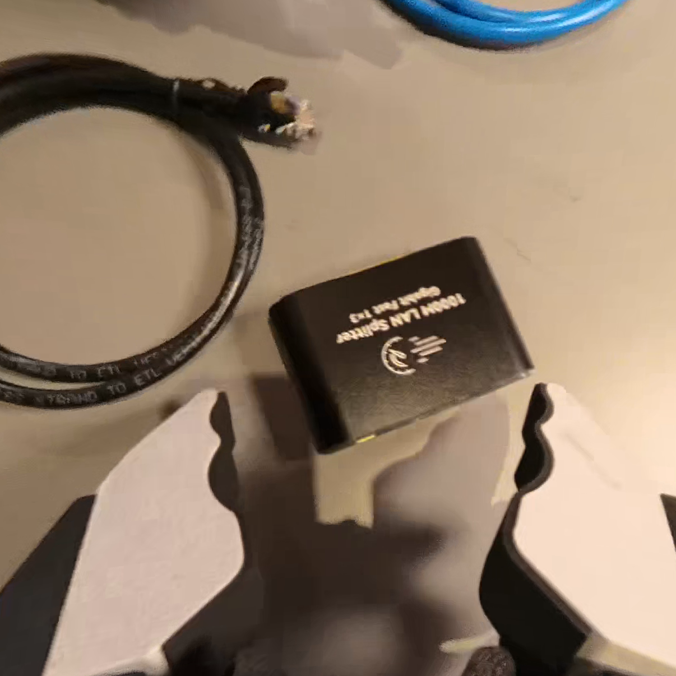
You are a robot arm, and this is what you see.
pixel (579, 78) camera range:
0.201 metres
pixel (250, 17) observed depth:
0.209 metres
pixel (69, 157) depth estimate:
0.189 metres
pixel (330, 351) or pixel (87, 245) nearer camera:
pixel (330, 351)
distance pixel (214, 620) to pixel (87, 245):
0.152 metres
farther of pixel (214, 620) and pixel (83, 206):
pixel (83, 206)
